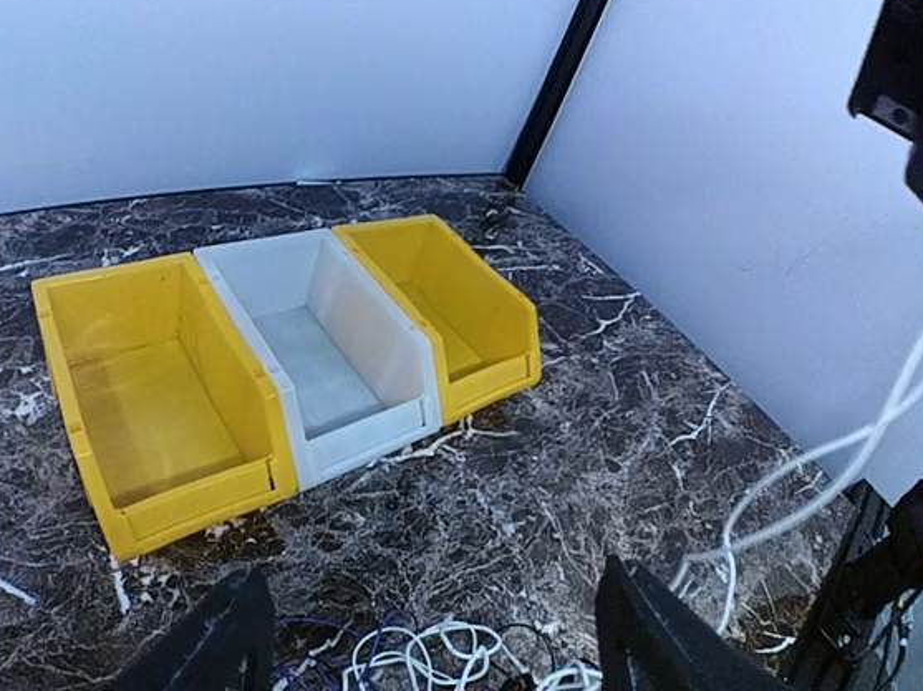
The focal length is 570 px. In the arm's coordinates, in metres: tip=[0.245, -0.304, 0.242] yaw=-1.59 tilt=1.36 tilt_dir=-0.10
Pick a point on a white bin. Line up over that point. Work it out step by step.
White bin: pixel (380, 330)
Where the gripper would land: below the image
Offset right in the image ~ 0.024 m
Offset up in the image ~ 0.281 m
Image right, in the arm's axes = (cos(yaw), sin(yaw)) = (cos(-1.59), sin(-1.59)) = (-0.019, -1.000)
Image up, in the arm's axes = (-sin(yaw), cos(yaw)) = (1.000, -0.019)
Move = offset right * image right + offset up * image up = 0.024 * (-0.019, -1.000) + 0.281 * (1.000, -0.019) = (0.281, -0.029) m
Target = tip + move = (0.245, -0.304) + (0.281, -0.029) = (0.526, -0.333) m
Length of the move = sqrt(0.281**2 + (-0.029)**2) = 0.282 m
Already lined up (within 0.02 m)? 0.282 >= 0.02, so no
